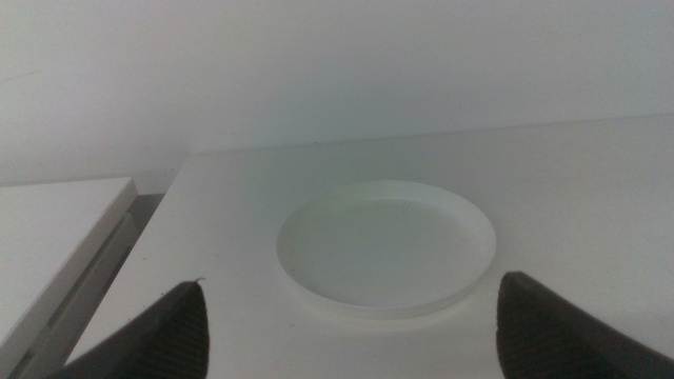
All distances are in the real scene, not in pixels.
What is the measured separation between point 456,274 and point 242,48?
1.218 feet

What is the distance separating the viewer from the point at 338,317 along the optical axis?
1.133 ft

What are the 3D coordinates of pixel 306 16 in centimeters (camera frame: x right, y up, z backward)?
(-4.1, 20.4, -55.5)

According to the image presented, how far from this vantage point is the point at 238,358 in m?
0.32

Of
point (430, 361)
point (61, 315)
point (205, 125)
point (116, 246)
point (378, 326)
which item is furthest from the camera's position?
point (205, 125)

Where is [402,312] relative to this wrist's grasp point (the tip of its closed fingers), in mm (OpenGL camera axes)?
(38, -55, -211)

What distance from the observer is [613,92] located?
2.003 feet

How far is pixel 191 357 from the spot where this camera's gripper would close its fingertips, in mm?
40

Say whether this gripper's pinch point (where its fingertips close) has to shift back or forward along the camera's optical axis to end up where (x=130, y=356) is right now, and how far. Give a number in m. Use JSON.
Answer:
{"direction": "back", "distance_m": 0.037}

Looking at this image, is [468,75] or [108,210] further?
[468,75]

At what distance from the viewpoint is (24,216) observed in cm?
51.5

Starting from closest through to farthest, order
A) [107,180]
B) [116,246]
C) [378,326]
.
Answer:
[378,326], [116,246], [107,180]

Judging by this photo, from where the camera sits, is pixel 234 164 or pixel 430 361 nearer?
pixel 430 361

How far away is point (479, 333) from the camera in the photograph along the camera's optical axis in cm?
32.2

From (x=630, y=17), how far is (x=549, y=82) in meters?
0.11

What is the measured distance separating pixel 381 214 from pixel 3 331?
0.32m

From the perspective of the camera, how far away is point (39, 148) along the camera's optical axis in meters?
0.63

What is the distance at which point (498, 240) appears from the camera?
0.41m

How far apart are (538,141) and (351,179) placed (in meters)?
0.24

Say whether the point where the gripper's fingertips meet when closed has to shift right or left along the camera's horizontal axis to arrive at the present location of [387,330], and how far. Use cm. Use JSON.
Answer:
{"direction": "right", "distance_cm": 2.7}

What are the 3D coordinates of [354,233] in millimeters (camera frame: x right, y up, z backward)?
(11, -38, -435)

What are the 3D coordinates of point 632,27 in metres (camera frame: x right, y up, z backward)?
(0.347, 0.196, -0.571)

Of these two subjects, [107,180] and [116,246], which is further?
[107,180]

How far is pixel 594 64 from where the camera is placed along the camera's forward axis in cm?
59.3

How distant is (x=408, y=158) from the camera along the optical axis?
570 millimetres

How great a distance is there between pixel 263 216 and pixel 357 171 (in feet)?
0.43

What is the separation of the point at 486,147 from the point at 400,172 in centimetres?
11.7
